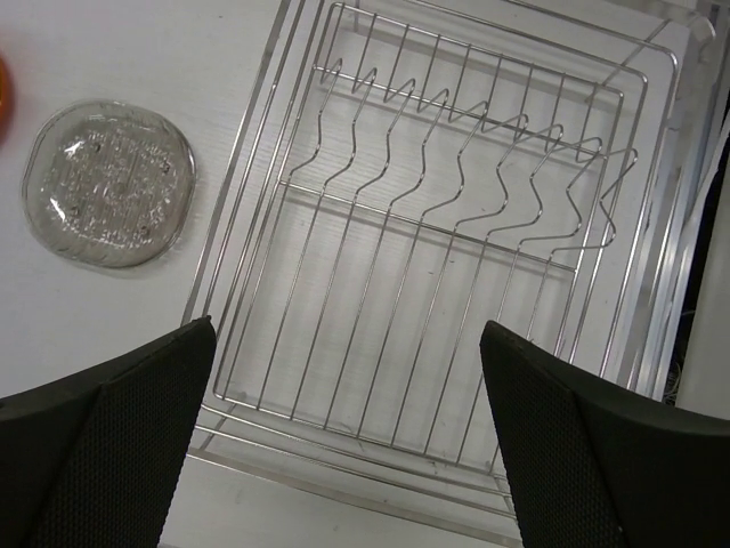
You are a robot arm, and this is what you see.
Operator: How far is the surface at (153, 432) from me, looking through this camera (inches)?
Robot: 4.2
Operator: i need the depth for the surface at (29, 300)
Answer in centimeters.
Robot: 40.3
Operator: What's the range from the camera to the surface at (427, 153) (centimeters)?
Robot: 41.7
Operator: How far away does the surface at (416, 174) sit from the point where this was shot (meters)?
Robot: 0.417
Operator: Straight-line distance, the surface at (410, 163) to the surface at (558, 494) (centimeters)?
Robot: 36.0
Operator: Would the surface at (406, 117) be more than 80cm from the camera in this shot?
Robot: Nope.
